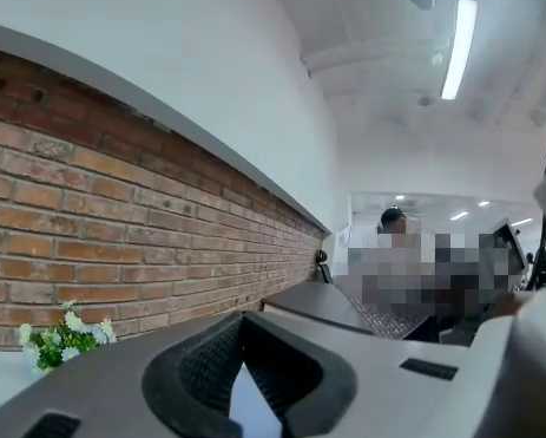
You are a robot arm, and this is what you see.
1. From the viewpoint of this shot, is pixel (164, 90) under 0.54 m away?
Yep
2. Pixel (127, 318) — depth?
About 0.37 m
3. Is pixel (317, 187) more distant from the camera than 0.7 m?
Yep
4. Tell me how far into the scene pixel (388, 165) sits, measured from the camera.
About 2.58 m
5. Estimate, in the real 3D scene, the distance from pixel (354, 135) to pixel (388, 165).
About 0.75 m
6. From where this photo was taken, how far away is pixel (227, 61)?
About 0.52 m
